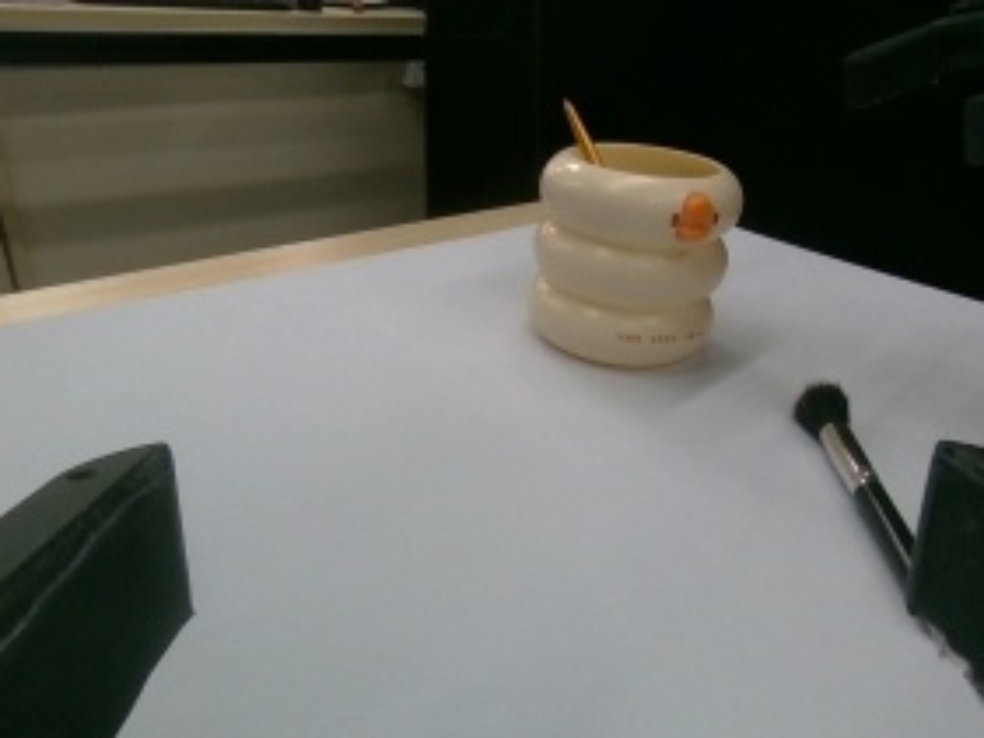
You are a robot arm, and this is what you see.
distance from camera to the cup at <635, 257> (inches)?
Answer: 14.4 in.
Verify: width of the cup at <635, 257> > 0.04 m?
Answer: Yes.
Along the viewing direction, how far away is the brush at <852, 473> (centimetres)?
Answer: 31.0 cm.
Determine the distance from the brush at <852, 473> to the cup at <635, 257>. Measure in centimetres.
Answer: 13.8 cm.
